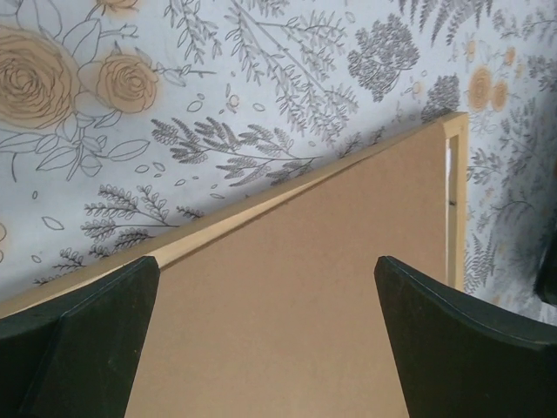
Q1. Report the depth difference of pixel (261, 402) with respect to pixel (244, 121). Answer in m. Answer in JSON.
A1. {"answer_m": 0.043}

Q2. Depth estimate for pixel (521, 50), please. Answer in m. Answer in JSON.
A2. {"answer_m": 0.379}

Q3. Distance from camera to pixel (553, 211) minus distance to pixel (221, 100): what is it? Answer in m. Answer in JSON.
A3. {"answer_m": 0.340}

Q4. Please tell me the depth of pixel (250, 381) as seen from the camera. Answer in m. Answer in JSON.
A4. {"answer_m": 0.243}

Q5. How far is pixel (272, 138) from me, looking through this camera? Answer in m. Answer in JSON.
A5. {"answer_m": 0.226}

Q6. Find the distance between pixel (521, 50) and pixel (250, 381). Answer in m. Answer in JSON.
A6. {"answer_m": 0.405}

Q7. Pixel (244, 121) is how far from pixel (221, 100)? Answer in m. Answer in JSON.
A7. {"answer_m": 0.018}

